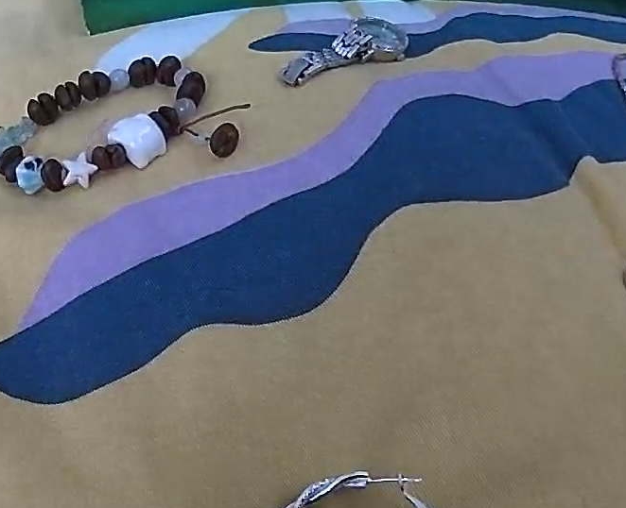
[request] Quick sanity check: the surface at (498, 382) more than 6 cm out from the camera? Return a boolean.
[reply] true
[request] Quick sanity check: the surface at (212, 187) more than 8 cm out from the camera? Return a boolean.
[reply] true
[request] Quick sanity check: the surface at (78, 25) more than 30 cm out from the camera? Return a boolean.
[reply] false
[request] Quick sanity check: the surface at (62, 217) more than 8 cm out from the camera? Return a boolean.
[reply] true
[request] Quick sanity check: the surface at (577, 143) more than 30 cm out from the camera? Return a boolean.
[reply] false
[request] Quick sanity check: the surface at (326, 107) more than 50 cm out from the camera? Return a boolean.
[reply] false
